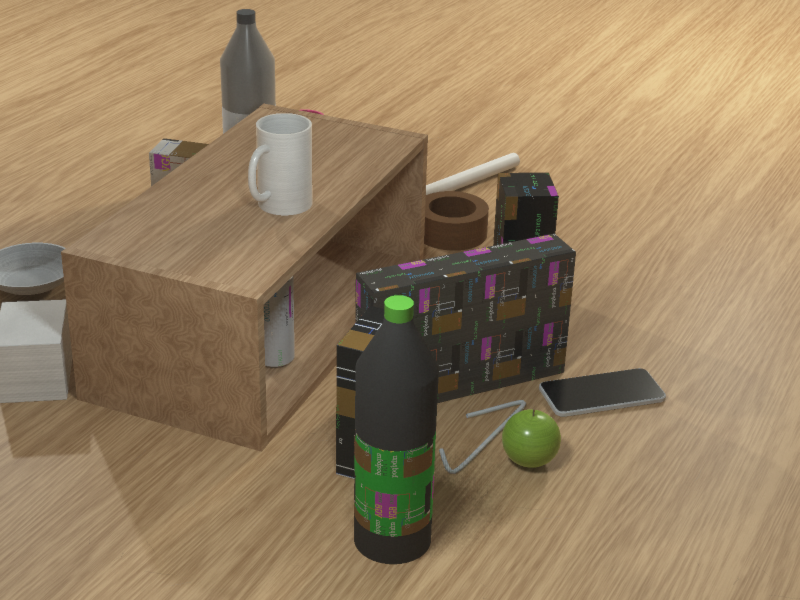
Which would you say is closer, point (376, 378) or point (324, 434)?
point (376, 378)

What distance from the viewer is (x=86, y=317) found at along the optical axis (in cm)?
173.8

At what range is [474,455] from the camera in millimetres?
1721

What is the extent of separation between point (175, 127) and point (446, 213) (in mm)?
612

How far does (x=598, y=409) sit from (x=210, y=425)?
500mm

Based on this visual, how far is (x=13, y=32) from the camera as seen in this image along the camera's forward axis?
3007 millimetres

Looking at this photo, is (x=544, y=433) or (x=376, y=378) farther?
(x=544, y=433)

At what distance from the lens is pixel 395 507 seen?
1510mm

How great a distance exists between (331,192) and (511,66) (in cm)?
113.9

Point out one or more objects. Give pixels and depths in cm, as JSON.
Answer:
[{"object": "bowl", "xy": [30, 268], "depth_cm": 210.1}]

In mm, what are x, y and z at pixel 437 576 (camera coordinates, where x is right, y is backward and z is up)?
(41, -1535, -304)

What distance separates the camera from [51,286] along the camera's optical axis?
6.626 ft

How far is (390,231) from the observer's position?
2126mm

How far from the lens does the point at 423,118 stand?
2.652 m

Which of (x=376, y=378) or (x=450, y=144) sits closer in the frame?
(x=376, y=378)

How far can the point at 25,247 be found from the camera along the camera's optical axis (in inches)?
83.01

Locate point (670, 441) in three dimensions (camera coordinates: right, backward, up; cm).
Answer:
(34.2, -176.5, -17.9)

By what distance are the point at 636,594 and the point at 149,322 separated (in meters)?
0.659
